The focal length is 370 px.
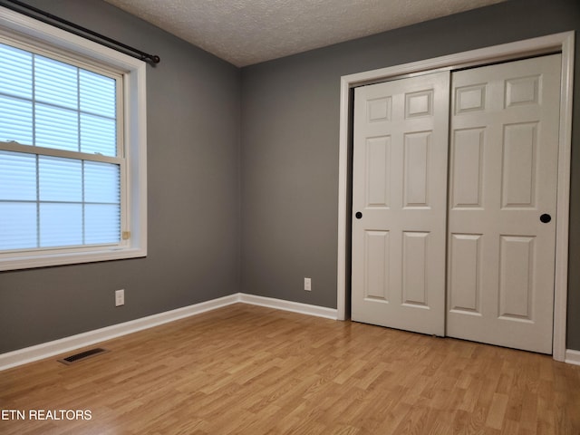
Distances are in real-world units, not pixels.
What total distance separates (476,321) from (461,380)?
0.78 meters

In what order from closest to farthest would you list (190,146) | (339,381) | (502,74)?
(339,381) → (502,74) → (190,146)

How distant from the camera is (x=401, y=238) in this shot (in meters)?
3.11

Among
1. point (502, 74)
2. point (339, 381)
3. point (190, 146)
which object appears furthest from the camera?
point (190, 146)

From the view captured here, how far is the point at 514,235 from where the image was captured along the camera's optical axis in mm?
2676

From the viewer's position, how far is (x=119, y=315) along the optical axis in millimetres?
2875

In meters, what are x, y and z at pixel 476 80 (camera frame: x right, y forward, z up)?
(1.43, 2.81, 1.05)

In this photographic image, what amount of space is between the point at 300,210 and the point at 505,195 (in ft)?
5.80

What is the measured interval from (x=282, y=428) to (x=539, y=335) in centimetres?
202

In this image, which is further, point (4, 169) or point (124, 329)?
point (124, 329)

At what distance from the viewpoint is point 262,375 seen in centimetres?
221

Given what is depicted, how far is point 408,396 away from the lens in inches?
77.7

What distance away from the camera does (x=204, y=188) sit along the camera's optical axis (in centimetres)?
362

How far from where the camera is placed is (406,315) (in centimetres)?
308

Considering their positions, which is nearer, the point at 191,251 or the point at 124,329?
the point at 124,329

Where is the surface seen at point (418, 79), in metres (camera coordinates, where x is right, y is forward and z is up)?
(1.06, 3.02, 1.14)

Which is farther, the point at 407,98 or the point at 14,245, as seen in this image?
the point at 407,98

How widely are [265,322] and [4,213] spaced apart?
212 cm

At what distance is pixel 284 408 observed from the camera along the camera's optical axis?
184cm

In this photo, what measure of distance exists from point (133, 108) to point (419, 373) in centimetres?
290

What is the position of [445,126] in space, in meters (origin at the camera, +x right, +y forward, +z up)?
(1.23, 2.89, 0.72)

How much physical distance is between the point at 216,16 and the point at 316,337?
2685 millimetres

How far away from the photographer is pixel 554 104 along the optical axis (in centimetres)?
253
